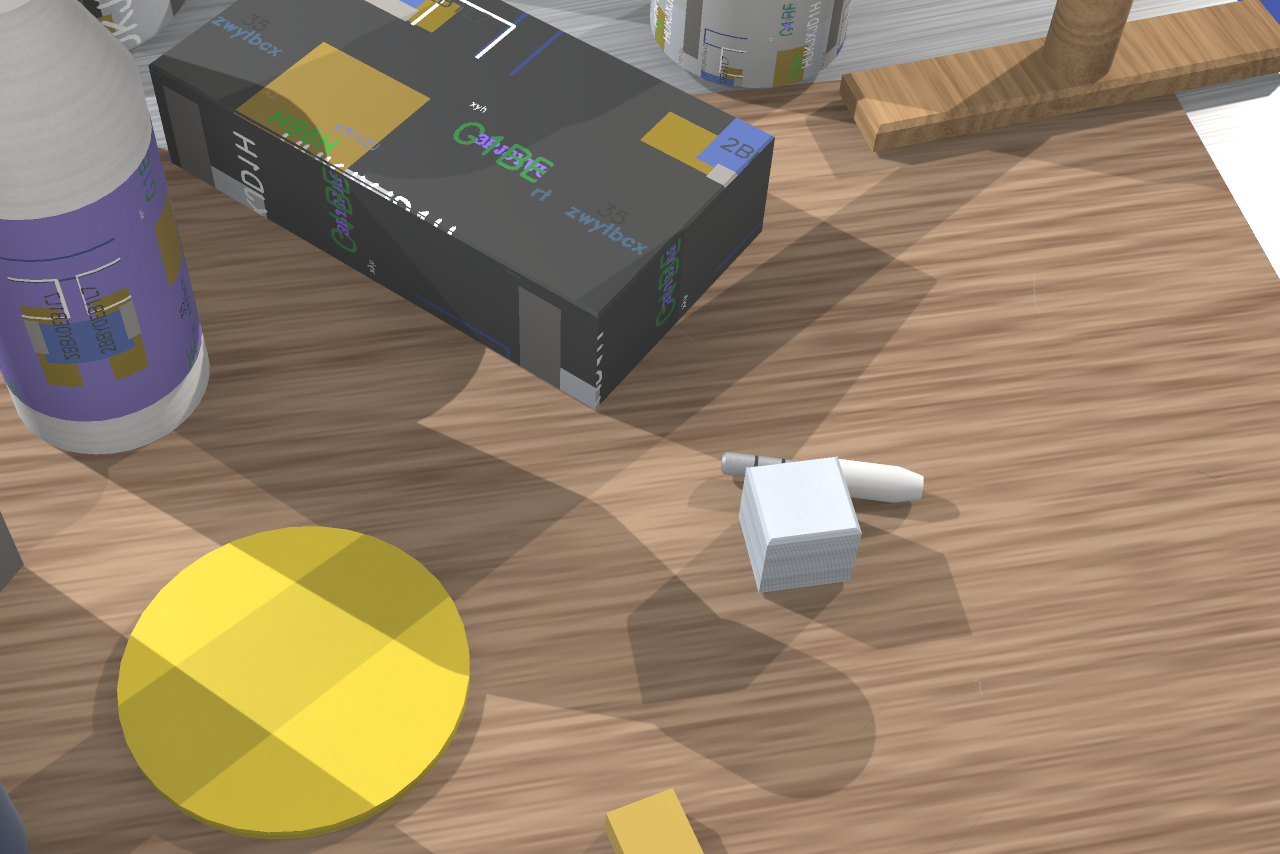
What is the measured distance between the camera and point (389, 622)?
1.459 feet

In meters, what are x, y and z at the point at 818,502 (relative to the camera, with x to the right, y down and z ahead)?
(0.047, 0.020, 0.448)

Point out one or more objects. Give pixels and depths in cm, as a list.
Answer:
- box (474, 168): 49.5 cm

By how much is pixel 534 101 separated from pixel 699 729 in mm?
197

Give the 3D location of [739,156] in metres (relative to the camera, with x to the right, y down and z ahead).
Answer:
(0.029, -0.080, 0.503)

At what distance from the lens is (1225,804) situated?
428 millimetres

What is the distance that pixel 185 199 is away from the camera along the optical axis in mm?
540

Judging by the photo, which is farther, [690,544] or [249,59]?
[249,59]

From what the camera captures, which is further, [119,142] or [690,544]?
[690,544]

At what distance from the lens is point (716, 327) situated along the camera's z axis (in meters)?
0.517

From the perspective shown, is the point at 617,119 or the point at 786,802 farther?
the point at 617,119

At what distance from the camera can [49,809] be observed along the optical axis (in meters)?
0.413

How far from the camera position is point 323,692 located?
431 millimetres

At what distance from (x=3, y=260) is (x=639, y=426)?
0.582 feet

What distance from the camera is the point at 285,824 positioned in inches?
16.12

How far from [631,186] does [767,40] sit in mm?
98

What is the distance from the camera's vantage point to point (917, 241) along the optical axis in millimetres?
543

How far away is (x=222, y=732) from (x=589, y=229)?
169mm
